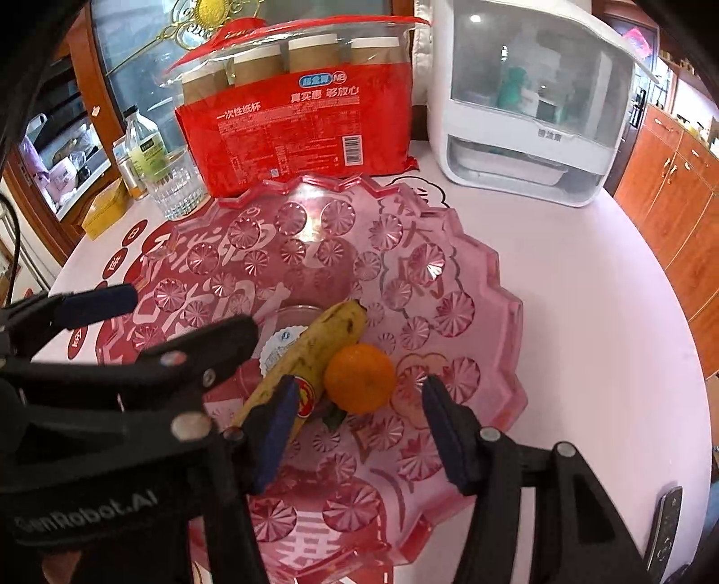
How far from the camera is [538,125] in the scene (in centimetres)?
19.7

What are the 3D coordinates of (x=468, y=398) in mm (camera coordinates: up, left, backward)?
(-44, -53, -123)

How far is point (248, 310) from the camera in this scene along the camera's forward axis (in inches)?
8.77

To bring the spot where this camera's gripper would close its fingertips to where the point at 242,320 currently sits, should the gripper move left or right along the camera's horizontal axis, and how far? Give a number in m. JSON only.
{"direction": "left", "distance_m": 0.044}

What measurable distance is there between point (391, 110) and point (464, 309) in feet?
0.816

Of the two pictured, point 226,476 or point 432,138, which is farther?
point 432,138

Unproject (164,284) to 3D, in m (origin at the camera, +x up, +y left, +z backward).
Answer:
(0.020, 0.162, -0.184)

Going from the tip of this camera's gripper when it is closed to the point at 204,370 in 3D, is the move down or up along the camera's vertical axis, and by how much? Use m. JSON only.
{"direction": "up", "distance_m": 0.019}

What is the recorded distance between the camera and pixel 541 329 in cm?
19.6

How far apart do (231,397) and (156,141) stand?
486 mm

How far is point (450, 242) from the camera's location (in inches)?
6.78

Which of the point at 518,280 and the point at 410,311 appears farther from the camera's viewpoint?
the point at 518,280

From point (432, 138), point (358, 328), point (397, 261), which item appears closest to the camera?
point (358, 328)

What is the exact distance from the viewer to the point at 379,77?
0.706 ft

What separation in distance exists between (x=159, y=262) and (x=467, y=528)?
0.985 ft

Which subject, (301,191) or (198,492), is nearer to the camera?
(198,492)

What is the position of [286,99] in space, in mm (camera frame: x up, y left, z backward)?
(228, 81, -226)

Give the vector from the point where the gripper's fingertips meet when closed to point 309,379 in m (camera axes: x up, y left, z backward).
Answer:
(-0.004, 0.031, -0.024)

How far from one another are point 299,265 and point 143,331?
14.4 centimetres

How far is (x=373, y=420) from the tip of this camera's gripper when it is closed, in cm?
3.8

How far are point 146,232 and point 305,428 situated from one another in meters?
0.402

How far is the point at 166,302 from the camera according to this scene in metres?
0.184

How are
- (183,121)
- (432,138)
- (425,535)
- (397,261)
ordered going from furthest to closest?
(432,138)
(183,121)
(397,261)
(425,535)

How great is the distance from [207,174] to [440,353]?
1.156 feet

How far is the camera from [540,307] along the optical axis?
8.19 inches

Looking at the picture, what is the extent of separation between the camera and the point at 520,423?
0.158 metres

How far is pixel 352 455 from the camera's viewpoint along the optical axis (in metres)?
0.141
